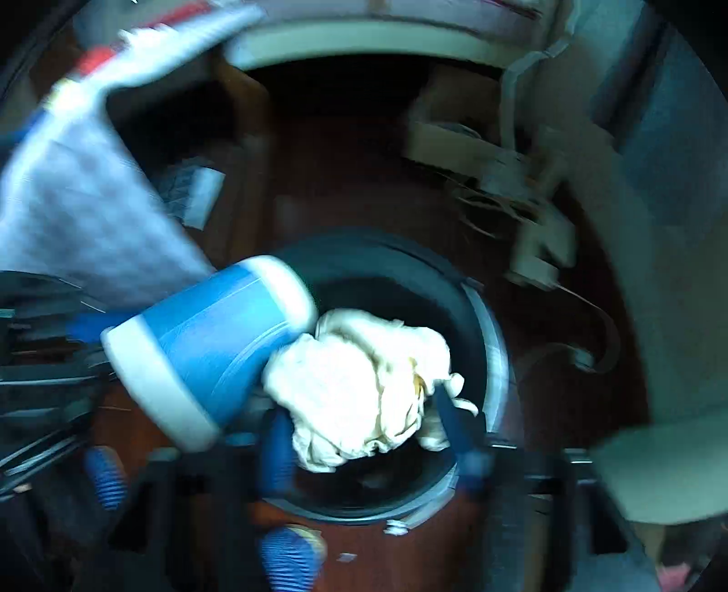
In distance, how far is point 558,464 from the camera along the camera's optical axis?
62 mm

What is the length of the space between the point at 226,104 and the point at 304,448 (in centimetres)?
66.8

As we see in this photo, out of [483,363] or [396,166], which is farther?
[396,166]

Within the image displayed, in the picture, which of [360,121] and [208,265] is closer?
[208,265]

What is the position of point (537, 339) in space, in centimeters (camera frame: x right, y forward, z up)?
(32.1, 45.8, -5.0)

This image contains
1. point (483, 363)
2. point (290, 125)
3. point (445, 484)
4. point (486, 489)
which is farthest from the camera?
point (290, 125)

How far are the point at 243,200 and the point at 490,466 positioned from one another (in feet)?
1.749

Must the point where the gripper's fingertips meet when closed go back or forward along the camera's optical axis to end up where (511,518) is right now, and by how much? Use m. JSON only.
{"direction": "back", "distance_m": 0.085}

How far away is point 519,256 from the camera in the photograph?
46.2cm

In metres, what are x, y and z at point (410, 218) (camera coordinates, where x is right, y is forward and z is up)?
(0.089, 0.551, 0.196)

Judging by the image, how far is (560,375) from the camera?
0.432m

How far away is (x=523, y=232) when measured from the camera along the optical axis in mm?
475

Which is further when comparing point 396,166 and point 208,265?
point 396,166

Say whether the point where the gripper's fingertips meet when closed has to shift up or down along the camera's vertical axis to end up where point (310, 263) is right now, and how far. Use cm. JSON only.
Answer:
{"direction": "up", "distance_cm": 8.0}

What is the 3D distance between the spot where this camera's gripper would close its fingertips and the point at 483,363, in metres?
0.118

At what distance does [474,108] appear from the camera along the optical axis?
62.1 centimetres

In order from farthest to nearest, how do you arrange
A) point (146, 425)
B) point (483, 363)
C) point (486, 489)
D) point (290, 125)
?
point (290, 125) → point (146, 425) → point (483, 363) → point (486, 489)

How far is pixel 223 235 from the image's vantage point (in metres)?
0.423

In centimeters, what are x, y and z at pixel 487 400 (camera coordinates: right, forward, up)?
(8.9, 18.8, -6.5)

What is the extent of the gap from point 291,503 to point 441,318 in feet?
0.651

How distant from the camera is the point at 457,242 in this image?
532 millimetres

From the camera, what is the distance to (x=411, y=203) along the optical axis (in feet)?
1.859

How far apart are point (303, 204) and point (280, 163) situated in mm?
177

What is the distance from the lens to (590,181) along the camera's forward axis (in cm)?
44.6

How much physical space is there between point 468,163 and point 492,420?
0.592m

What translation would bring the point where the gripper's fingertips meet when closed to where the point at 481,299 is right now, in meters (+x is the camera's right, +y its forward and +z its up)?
(0.092, 0.087, 0.048)

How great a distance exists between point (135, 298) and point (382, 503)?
0.996 feet
